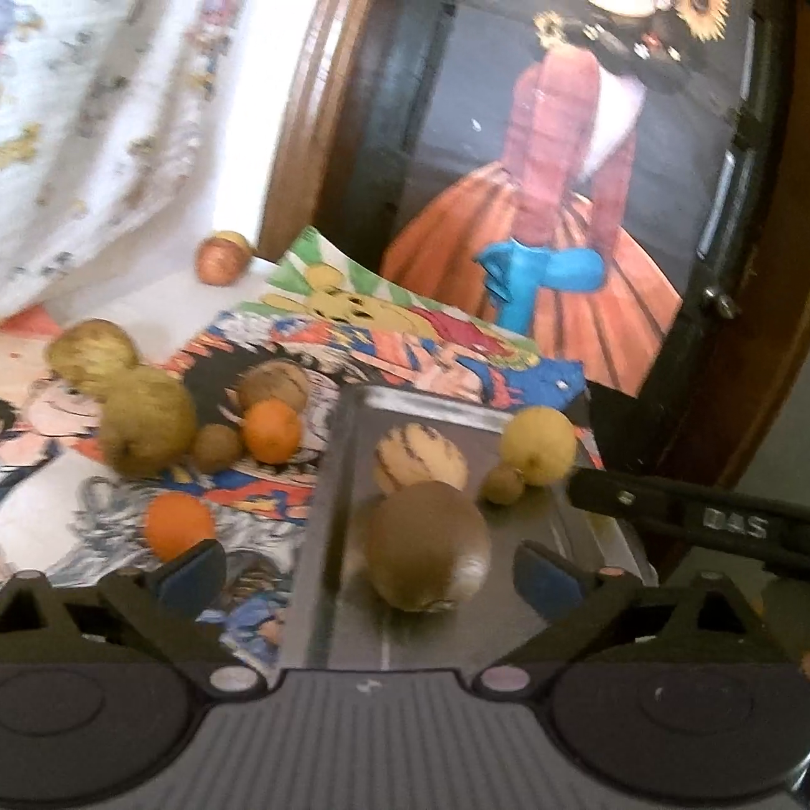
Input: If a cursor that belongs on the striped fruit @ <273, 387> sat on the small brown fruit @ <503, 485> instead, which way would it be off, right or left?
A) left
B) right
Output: B
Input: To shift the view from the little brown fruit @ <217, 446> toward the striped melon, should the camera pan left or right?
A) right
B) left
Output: A
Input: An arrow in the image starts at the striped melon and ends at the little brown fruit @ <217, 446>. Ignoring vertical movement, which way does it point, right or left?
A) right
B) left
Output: B
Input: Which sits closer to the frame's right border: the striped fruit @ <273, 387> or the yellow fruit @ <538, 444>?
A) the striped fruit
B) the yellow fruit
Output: B
